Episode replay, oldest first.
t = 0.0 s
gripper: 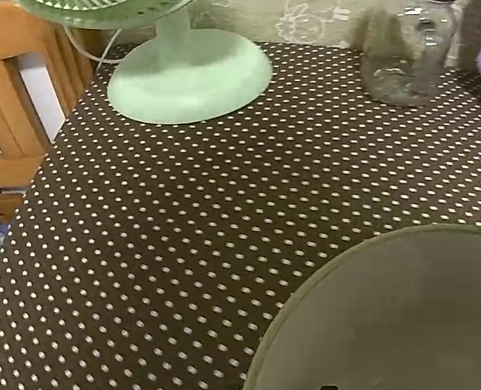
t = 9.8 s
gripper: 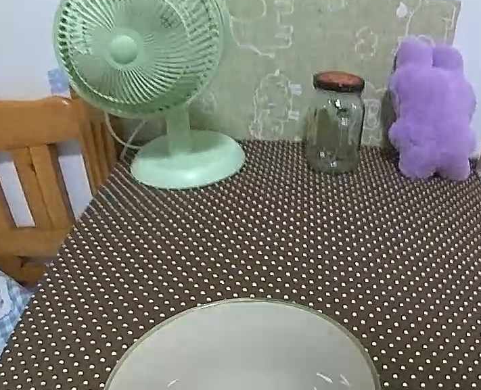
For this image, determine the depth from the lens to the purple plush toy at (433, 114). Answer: 0.556 m
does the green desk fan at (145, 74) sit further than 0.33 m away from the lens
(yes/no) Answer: yes
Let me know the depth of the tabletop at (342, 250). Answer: 0.441 m
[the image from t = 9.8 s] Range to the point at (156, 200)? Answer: 0.543 m
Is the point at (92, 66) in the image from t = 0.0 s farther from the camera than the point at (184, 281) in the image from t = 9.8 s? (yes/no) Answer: yes
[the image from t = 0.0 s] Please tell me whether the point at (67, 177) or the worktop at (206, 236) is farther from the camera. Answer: the point at (67, 177)
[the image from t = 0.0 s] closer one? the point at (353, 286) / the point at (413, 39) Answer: the point at (353, 286)
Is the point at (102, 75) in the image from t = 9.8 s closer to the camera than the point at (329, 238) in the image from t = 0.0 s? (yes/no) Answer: no
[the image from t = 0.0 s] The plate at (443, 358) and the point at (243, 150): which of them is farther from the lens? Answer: the point at (243, 150)
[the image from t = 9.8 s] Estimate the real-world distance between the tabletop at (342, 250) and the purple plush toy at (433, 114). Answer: 0.274 m
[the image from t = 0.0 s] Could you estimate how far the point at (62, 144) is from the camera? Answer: 0.376 m
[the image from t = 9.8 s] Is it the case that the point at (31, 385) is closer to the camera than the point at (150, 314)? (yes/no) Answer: yes
